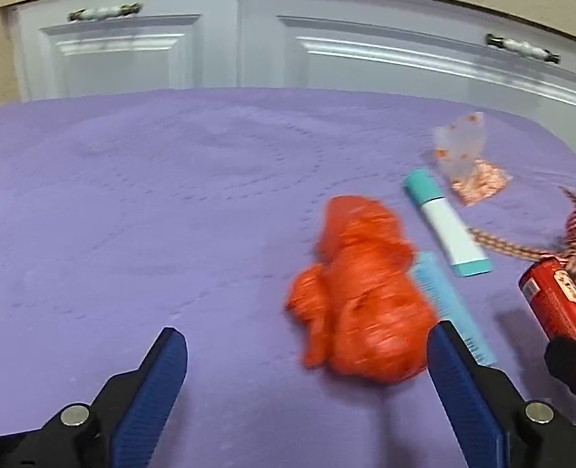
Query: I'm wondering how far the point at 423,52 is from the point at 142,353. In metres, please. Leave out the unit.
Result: 0.504
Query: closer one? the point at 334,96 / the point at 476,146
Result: point at 476,146
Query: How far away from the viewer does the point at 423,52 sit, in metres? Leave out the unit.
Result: 0.483
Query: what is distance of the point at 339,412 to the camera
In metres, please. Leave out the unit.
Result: 0.143
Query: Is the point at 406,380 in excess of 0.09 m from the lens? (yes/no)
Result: yes
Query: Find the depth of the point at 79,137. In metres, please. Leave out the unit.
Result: 0.308
